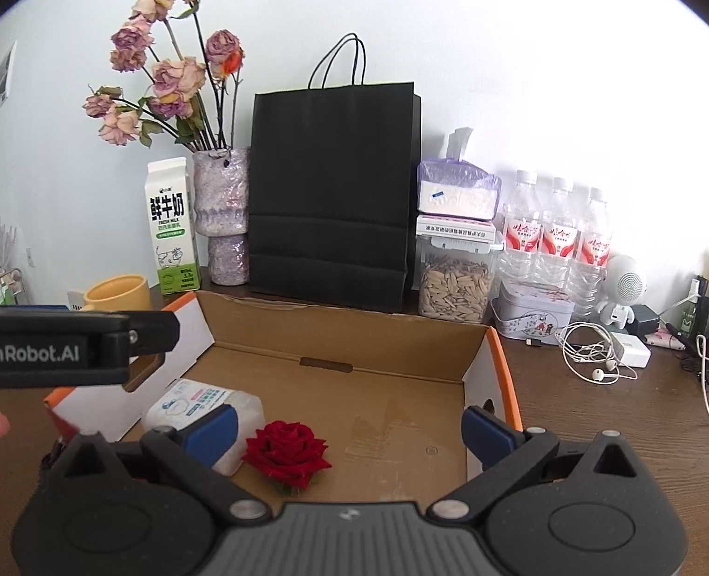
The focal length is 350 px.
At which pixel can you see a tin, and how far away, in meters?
[534, 314], 0.421 meters

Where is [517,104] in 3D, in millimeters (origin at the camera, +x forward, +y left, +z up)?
(449, -255, 299)

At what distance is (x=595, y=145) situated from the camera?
1.399 feet

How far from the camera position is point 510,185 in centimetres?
49.1

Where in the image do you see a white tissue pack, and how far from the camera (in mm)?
(197, 403), 233 mm

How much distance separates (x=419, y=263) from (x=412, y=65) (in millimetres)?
333

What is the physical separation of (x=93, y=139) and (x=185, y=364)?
0.854m

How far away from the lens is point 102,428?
0.219m

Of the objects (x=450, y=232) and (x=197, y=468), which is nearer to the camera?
(x=197, y=468)

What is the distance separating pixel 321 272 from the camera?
521mm

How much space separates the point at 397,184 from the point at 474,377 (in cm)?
26.3

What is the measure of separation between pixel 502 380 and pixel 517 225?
31.5 centimetres

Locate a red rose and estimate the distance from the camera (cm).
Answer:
(286, 451), 21.6 cm

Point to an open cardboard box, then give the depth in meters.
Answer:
(350,331), 0.347 meters

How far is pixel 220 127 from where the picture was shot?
18.49 inches

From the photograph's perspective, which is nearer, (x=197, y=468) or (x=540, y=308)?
(x=197, y=468)

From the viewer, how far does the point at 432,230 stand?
40.9 cm

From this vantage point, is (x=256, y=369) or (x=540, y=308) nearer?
(x=256, y=369)

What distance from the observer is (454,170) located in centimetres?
39.8

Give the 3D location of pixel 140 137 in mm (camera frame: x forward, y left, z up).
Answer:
(460, 354, 265)

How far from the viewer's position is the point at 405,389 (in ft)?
1.089
